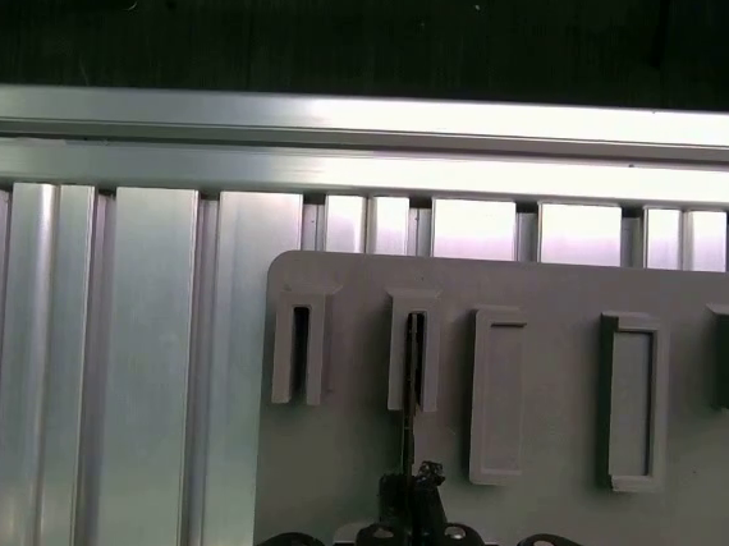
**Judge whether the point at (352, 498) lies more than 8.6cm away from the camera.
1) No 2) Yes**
2) Yes

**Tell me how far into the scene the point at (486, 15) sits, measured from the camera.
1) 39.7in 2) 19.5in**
1) 39.7in

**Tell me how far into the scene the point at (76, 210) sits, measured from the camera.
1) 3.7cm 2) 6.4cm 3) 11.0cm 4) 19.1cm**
4) 19.1cm

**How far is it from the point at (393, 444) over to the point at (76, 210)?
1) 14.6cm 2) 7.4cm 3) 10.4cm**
1) 14.6cm

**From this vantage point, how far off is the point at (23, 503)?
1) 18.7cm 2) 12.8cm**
1) 18.7cm

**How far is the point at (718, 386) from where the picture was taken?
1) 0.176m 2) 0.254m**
1) 0.176m

